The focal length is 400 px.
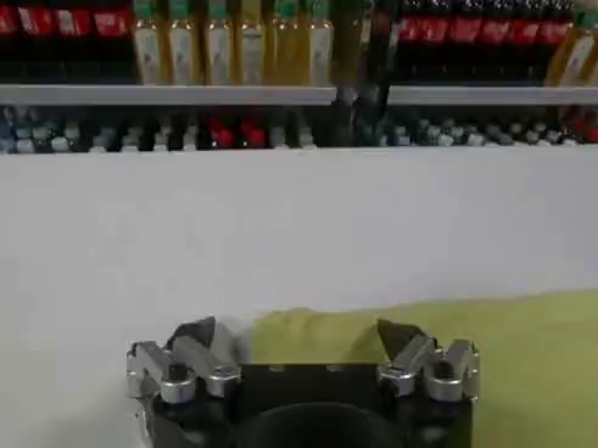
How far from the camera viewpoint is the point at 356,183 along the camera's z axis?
0.380 m

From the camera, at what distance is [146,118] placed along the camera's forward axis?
3.523 feet

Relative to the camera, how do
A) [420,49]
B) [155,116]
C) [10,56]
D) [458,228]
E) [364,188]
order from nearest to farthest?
[458,228] → [364,188] → [10,56] → [420,49] → [155,116]

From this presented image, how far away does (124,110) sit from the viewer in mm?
1047

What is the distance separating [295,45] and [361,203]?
2.094 ft

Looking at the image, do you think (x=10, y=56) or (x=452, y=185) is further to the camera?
(x=10, y=56)

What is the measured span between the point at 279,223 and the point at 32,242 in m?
0.178

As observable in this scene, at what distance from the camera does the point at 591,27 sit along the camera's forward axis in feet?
3.137

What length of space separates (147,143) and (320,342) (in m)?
0.893

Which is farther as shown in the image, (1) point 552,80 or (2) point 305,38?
(1) point 552,80

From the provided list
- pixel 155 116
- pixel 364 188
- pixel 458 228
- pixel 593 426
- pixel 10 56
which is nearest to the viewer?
pixel 593 426

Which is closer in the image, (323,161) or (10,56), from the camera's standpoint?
(323,161)

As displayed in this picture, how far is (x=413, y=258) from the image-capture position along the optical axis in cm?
28.9

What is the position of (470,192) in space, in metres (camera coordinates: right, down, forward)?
(0.159, -0.029, 0.383)

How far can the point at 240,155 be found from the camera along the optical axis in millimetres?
412

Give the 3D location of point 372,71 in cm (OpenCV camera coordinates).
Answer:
(14.5, -30.5, 81.6)

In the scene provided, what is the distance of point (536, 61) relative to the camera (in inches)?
38.97

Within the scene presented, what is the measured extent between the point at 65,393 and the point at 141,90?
0.766 metres

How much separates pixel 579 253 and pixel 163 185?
337 mm

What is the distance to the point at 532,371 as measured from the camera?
21.6cm

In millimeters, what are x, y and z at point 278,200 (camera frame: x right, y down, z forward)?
(-18, -20, 343)

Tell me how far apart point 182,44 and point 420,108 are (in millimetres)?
688

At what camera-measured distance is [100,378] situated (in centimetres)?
18.8
